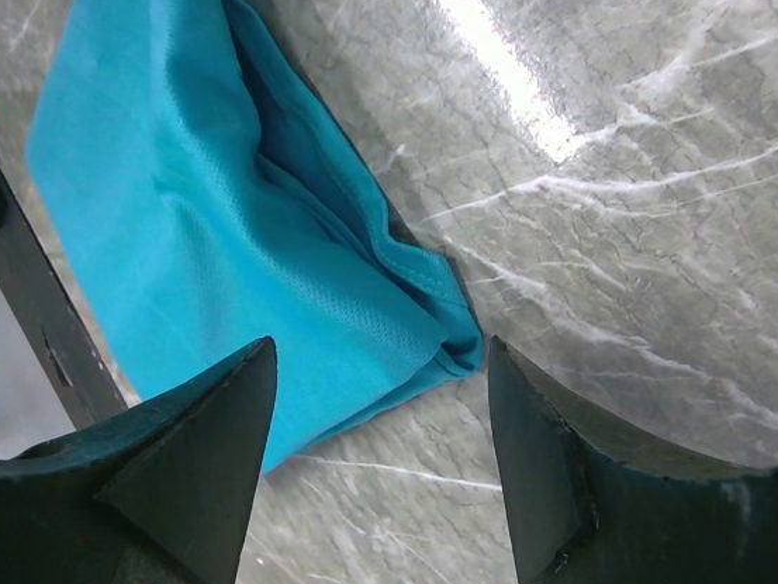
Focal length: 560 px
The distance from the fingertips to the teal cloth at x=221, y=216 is 6.8 cm.
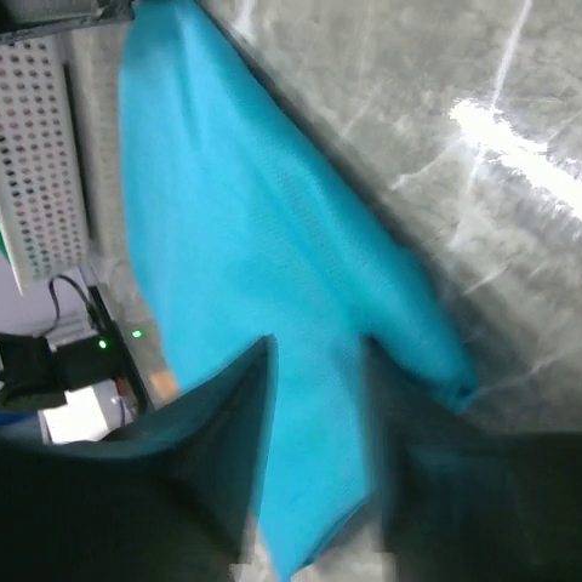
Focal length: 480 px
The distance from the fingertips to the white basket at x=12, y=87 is 43.9 cm.
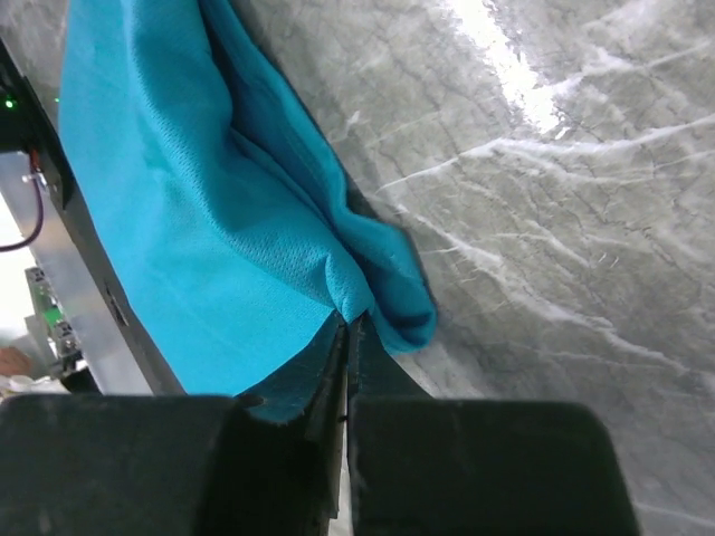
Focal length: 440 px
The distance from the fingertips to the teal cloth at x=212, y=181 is 6.6 cm.
